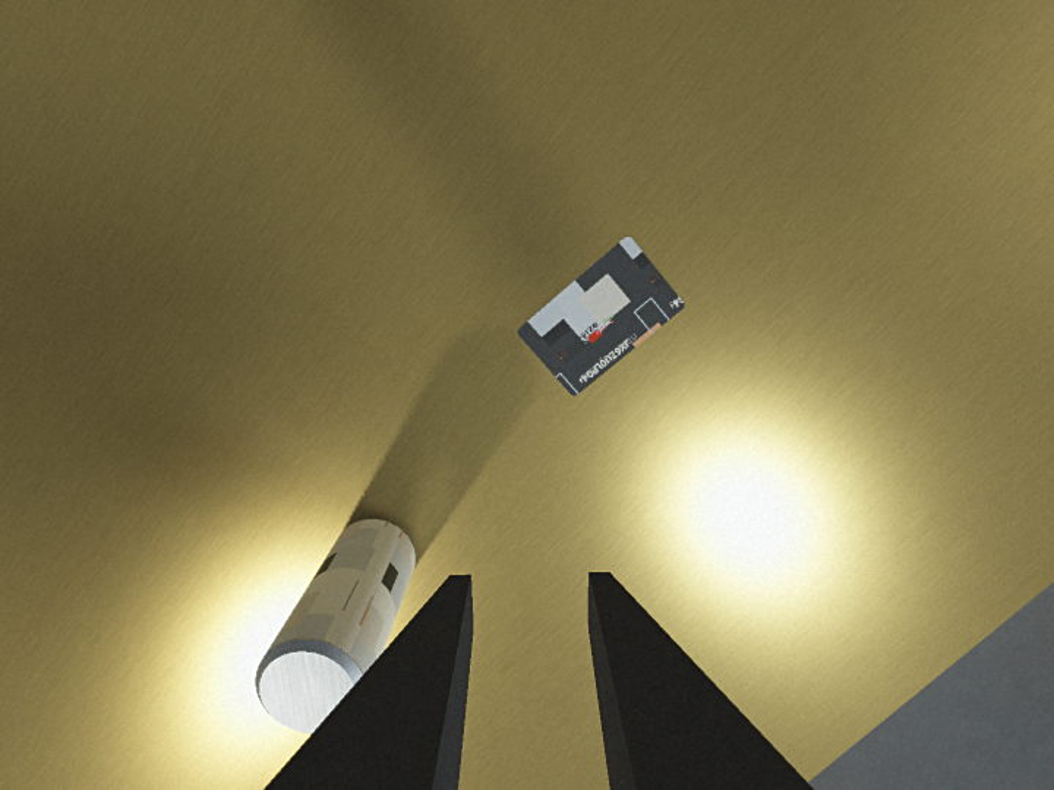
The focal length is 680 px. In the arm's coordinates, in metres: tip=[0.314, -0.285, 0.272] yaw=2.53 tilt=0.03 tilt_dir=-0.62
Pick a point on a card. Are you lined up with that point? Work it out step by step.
Card: pixel (600, 316)
Going straight down, the gripper lands at: (540, 352)
Offset right in the picture ~ 0.036 m
Offset up in the picture ~ 0.022 m
Picture right, in the arm's axes = (cos(yaw), sin(yaw)) = (cos(2.53), sin(2.53)) = (-0.819, 0.574)
Picture up, in the arm's axes = (-sin(yaw), cos(yaw)) = (-0.574, -0.819)
Move = offset right * picture right + offset up * picture up = 0.036 * (-0.819, 0.574) + 0.022 * (-0.574, -0.819) = (-0.042, 0.003) m
Target = tip + move = (0.314, -0.285) + (-0.042, 0.003) = (0.272, -0.282) m
Distance to move = sqrt((-0.042)**2 + 0.003**2) = 0.042 m
Lined up (within 0.02 m)? 0.042 >= 0.02, so no
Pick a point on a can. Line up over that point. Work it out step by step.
Can: pixel (335, 625)
Going straight down, the gripper lands at: (540, 352)
Offset right in the picture ~ -0.100 m
Offset up in the picture ~ -0.109 m
Picture right, in the arm's axes = (cos(yaw), sin(yaw)) = (cos(2.53), sin(2.53)) = (-0.819, 0.574)
Picture up, in the arm's axes = (-sin(yaw), cos(yaw)) = (-0.574, -0.819)
Move = offset right * picture right + offset up * picture up = -0.100 * (-0.819, 0.574) + (-0.109) * (-0.574, -0.819) = (0.144, 0.032) m
Target = tip + move = (0.314, -0.285) + (0.144, 0.032) = (0.458, -0.253) m
Distance to move = sqrt(0.144**2 + 0.032**2) = 0.148 m
Already lined up (within 0.02 m)? 0.148 >= 0.02, so no
